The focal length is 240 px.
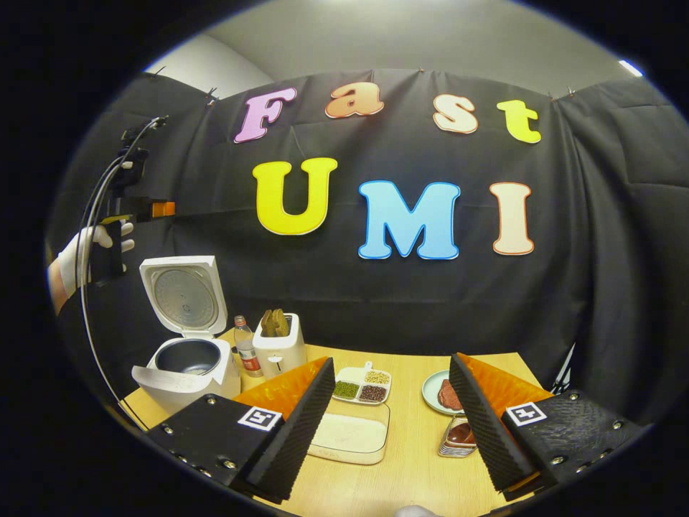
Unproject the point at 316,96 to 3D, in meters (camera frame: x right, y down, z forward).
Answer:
(-0.170, -0.787, 0.761)

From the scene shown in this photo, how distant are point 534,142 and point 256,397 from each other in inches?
45.77

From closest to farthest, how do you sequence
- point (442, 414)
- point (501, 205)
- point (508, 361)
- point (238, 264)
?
1. point (442, 414)
2. point (508, 361)
3. point (501, 205)
4. point (238, 264)

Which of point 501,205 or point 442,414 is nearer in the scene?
point 442,414

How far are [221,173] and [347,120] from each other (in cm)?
59.1

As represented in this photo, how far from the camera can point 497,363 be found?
1.768 feet

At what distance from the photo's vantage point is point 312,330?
2.777 ft

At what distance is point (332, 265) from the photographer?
2.651 ft

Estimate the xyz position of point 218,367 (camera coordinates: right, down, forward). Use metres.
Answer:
(-0.290, 0.258, 0.396)

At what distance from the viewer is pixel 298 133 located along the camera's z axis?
0.782m

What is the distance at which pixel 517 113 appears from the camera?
60.8 cm

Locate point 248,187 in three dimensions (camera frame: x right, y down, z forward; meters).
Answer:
(-0.400, -0.322, 0.841)

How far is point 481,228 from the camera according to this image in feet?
2.266

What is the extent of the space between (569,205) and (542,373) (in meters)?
0.842

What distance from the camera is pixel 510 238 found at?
2.170ft

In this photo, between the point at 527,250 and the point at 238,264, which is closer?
the point at 527,250

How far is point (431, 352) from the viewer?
75.9cm

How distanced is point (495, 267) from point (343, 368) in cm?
64.2

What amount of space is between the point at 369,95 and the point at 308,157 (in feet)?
1.323

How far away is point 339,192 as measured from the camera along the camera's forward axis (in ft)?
2.553

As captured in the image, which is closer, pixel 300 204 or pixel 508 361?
pixel 508 361

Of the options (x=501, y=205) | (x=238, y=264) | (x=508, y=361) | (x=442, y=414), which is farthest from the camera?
(x=238, y=264)

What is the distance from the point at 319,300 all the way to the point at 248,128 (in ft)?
2.974
